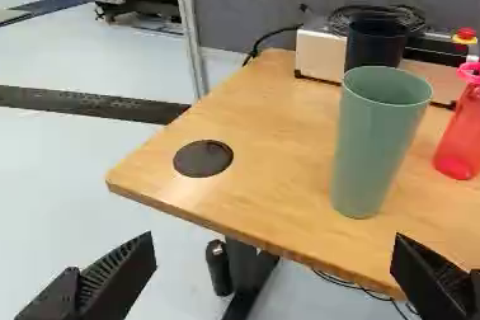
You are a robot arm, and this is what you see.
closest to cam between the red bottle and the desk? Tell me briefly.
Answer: The red bottle is in front.
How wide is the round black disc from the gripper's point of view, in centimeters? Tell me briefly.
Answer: Approximately 9.4 cm.
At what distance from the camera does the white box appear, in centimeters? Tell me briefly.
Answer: 64.6 cm from the camera.
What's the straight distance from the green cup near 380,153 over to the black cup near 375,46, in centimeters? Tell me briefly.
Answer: About 20.2 cm apart.
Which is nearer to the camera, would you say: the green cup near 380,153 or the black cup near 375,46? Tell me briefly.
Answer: Going with the green cup.
